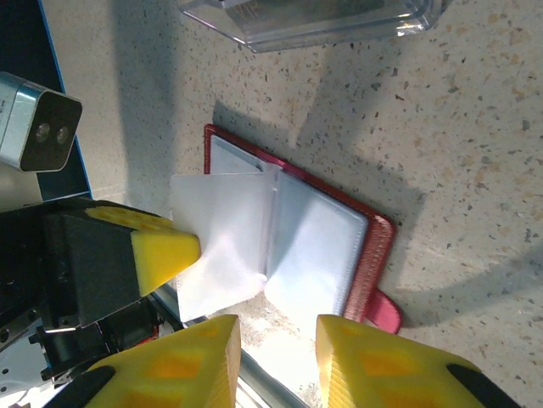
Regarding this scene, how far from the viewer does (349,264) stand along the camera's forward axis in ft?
0.548

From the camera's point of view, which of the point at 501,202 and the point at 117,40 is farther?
the point at 117,40

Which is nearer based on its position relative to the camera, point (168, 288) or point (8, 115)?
point (8, 115)

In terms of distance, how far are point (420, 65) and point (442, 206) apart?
5.6 centimetres

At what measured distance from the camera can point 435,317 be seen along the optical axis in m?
0.150

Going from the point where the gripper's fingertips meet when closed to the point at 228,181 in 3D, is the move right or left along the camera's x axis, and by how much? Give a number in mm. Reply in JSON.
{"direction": "left", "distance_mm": 26}

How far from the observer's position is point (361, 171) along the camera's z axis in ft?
0.519

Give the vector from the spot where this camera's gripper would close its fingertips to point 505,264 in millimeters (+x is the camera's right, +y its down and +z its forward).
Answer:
(85, -13, 29)

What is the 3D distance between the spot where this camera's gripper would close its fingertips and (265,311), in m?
0.176

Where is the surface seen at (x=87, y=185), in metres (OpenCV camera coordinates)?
(-0.380, -0.045, 0.678)

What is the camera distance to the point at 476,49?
0.361 feet

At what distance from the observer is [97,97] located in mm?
447

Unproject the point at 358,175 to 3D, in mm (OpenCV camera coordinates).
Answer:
(41, -15, 160)

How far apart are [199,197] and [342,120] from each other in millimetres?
85

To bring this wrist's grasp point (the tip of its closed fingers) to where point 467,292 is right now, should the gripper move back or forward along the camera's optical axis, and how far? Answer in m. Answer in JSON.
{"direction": "forward", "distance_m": 0.042}

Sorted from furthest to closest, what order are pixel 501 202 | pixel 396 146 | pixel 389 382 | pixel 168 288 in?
pixel 168 288, pixel 396 146, pixel 501 202, pixel 389 382

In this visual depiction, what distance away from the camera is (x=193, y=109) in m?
0.261

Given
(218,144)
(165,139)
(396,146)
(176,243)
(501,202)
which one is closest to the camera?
(501,202)

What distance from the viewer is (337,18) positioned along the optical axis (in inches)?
5.57

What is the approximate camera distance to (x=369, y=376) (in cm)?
6.1

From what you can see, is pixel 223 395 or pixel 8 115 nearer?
pixel 223 395

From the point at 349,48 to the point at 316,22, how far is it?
2.0cm

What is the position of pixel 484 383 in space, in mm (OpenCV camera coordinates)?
(37, 30, 57)

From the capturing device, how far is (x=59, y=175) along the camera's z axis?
0.663 meters

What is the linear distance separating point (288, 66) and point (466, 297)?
0.453 ft

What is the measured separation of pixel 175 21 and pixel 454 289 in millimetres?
253

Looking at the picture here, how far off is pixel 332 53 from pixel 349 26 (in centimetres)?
1.5
